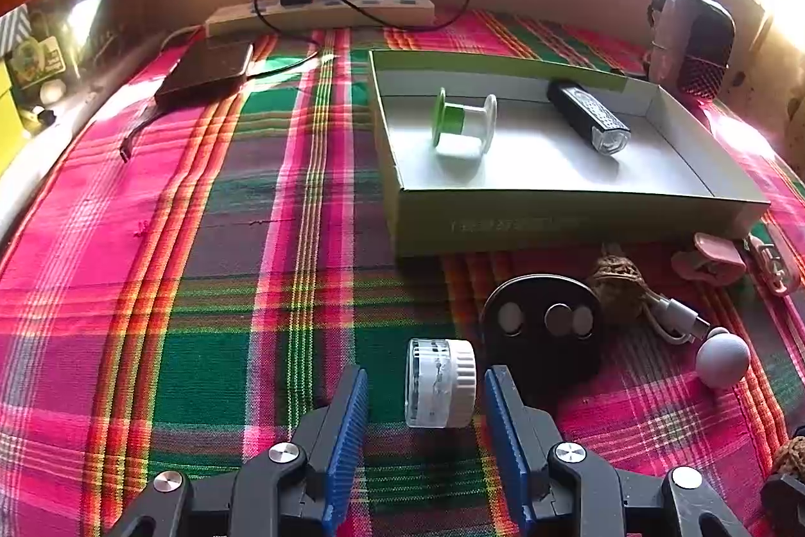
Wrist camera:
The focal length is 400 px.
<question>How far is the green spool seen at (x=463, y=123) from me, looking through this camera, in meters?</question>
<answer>0.200 m</answer>
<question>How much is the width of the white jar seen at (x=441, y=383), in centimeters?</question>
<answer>2.0 cm</answer>
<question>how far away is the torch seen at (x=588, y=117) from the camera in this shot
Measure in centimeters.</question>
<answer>22.6 cm</answer>
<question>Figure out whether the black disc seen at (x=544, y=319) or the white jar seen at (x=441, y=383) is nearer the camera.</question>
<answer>the white jar</answer>
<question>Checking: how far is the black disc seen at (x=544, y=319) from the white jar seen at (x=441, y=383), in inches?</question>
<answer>1.8 in</answer>
